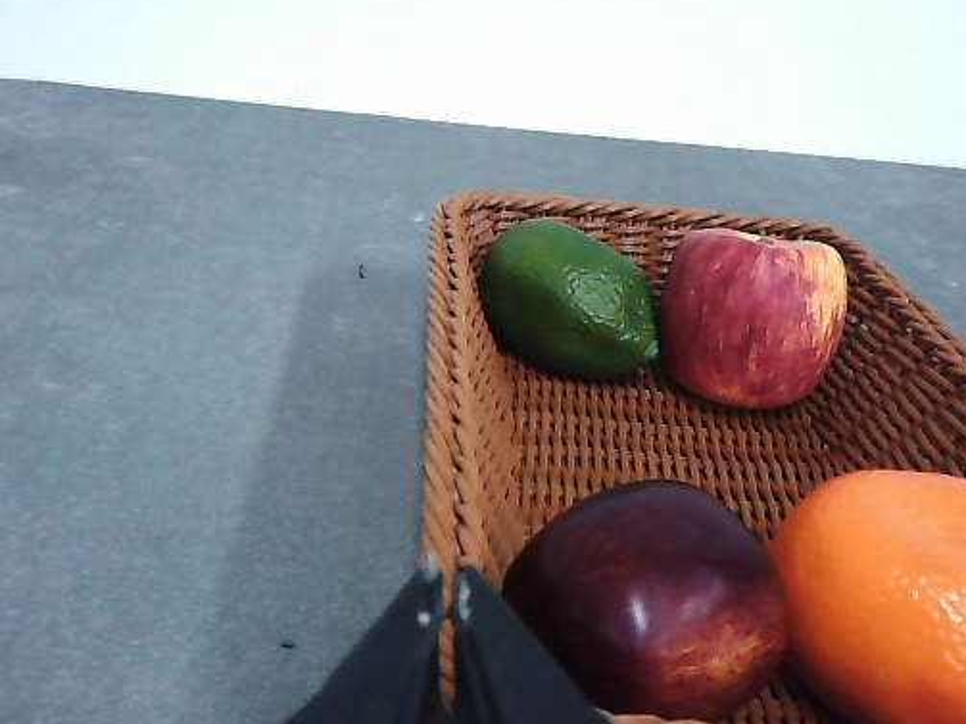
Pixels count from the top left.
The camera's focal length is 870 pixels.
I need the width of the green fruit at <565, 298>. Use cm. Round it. Close to 8 cm.
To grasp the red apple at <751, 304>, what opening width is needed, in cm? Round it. Close to 7 cm.
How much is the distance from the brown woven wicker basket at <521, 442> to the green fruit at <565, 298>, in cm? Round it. Approximately 6 cm.
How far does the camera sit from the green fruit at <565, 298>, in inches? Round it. Maybe 14 in.
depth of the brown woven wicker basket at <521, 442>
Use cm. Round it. I'd say 33 cm.
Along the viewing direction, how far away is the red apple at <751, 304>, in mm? 327 mm, roughly.
